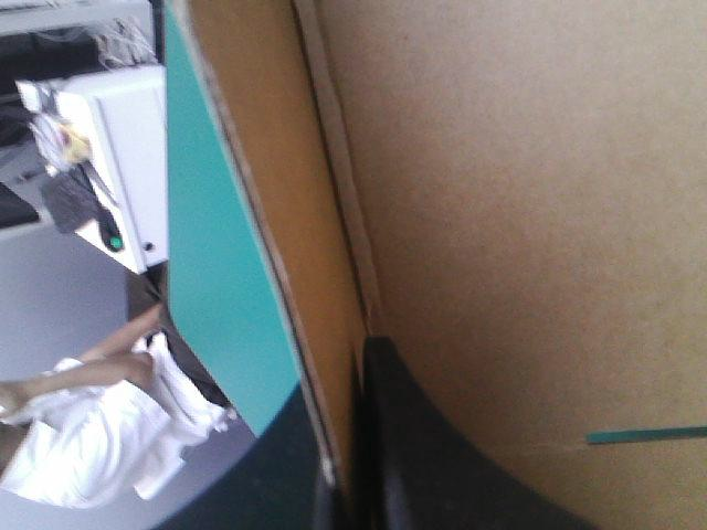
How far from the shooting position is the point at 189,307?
0.577 meters

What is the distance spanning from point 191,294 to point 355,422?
1.601 feet

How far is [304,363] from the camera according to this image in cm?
7.9

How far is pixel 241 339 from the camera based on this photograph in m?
0.497

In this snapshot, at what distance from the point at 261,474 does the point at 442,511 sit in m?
0.024

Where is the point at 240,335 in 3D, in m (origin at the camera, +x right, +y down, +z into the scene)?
(-0.099, 0.089, 0.496)

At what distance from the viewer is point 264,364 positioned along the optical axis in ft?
1.570

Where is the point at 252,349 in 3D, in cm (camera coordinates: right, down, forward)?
(-8.6, 10.0, 48.5)

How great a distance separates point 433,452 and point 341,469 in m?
0.013

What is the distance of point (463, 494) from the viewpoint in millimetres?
64

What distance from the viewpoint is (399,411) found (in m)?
0.086

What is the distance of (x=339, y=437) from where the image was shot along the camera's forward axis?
0.272 ft

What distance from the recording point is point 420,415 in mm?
85

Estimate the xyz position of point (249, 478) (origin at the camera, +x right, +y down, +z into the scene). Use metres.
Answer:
(-0.013, 0.030, 0.069)

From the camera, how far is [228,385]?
0.567 meters
